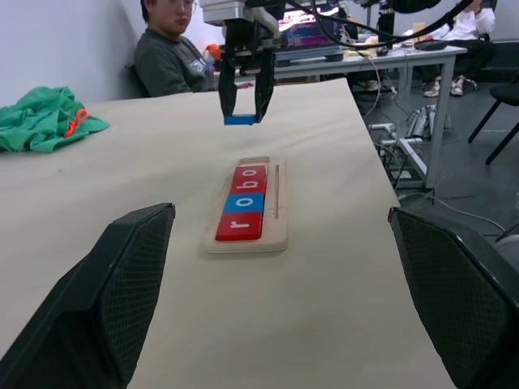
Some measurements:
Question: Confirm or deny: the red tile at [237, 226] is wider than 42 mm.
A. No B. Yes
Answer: A.

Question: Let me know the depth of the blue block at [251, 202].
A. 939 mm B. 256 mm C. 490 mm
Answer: B.

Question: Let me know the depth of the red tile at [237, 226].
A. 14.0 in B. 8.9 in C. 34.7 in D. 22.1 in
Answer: B.

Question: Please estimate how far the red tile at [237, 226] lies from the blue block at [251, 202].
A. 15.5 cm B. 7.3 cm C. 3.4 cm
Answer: C.

